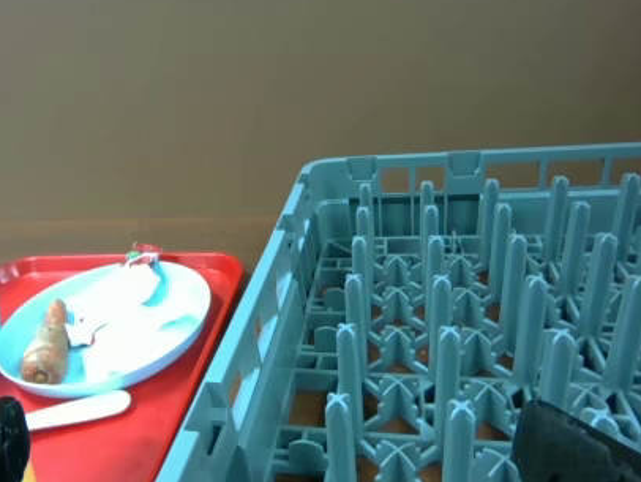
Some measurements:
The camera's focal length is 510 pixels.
1. If the white spoon located at (x=103, y=405) is the target, is a rightward correction in the camera view the wrong move?
Yes
2. For a person standing where the camera is and facing the same way, which hand, left or right, is nearer to the white spoon located at (x=103, y=405)?
Left
